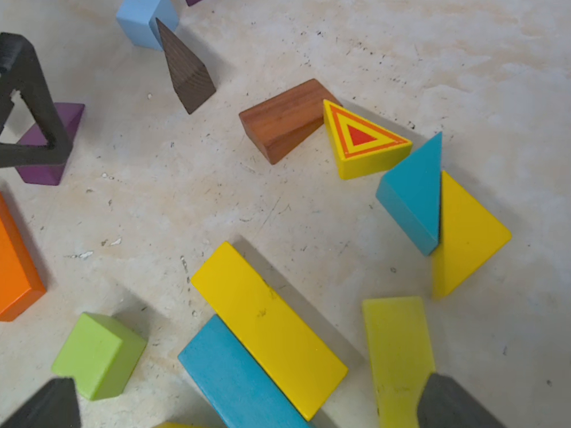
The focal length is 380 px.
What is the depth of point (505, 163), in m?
0.216
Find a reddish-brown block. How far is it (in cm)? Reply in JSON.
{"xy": [284, 120], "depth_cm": 23.3}
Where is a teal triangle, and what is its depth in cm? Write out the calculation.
Position in the image: (415, 194)
Edges: (376, 193), (441, 194)
Span in pixels = √((441 − 376)² + (194 − 193)²) = 65 px
Actual span ≈ 3.2 cm
Distance from the camera = focal length × actual span / span in pixels = 380 × 3.2 / 65 = 18.7 cm
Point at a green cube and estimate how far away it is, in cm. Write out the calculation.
Position in the image: (100, 354)
Edges: (67, 340), (131, 376)
Span in pixels = √((131 − 67)² + (376 − 340)²) = 73 px
Actual span ≈ 3.8 cm
Distance from the camera = focal length × actual span / span in pixels = 380 × 3.8 / 73 = 19.8 cm
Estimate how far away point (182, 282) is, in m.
0.228
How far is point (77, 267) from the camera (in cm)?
24.4
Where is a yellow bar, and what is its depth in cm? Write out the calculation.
Position in the image: (266, 329)
Edges: (247, 349), (292, 309)
Span in pixels = √((292 − 247)² + (349 − 309)²) = 60 px
Actual span ≈ 2.9 cm
Distance from the camera = focal length × actual span / span in pixels = 380 × 2.9 / 60 = 18.4 cm
